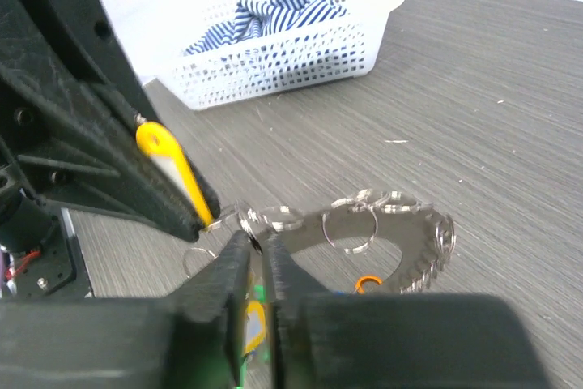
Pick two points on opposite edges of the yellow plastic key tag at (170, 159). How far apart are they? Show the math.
True size ≈ 3.5 cm
Endpoints: (141, 125), (205, 200)
Size in the image = √((205 - 141)² + (200 - 125)²) = 99 px
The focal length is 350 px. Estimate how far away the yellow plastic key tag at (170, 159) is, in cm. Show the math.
Distance = focal length · true size / size in the image = 350 · 3.5 / 99 = 12.4 cm
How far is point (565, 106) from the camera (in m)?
0.360
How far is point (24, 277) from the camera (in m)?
0.417
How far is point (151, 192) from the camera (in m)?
0.129
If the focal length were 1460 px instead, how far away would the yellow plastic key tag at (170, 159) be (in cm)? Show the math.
Distance = focal length · true size / size in the image = 1460 · 3.5 / 99 = 51.6 cm
